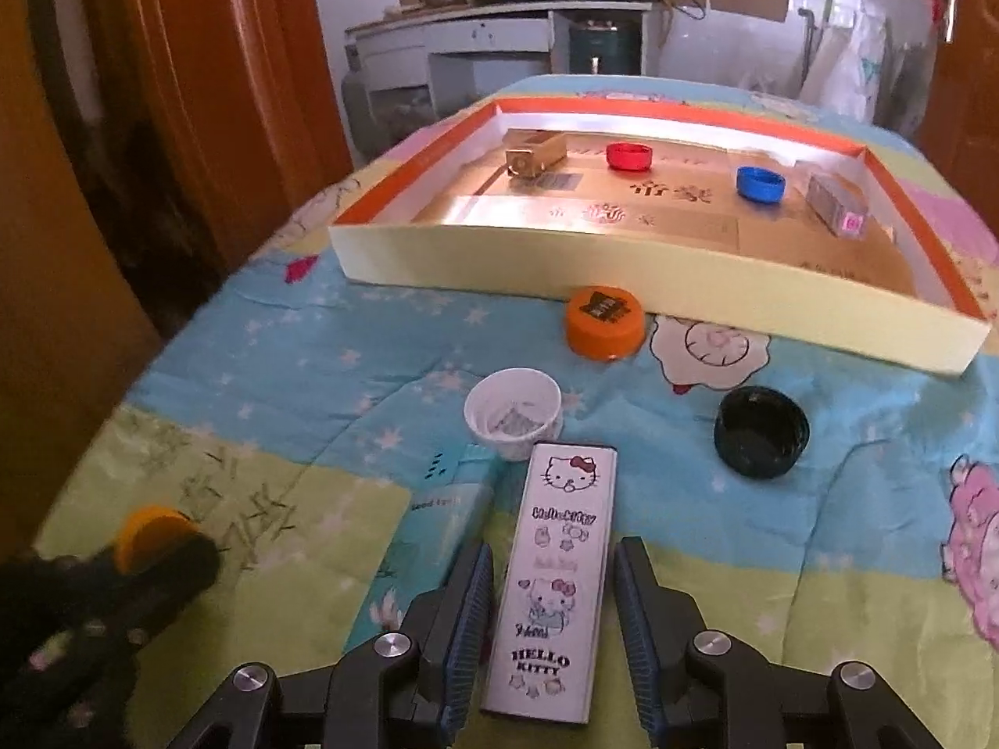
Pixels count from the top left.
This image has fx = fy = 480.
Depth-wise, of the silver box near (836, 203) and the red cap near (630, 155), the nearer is the silver box.
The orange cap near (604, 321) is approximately 3.0 cm in width.
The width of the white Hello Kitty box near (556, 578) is 2.4 cm.
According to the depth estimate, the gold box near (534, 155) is 26.2 cm from the camera.
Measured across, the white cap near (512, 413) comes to 3.1 cm.
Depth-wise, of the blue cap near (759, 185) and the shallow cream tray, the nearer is the shallow cream tray.
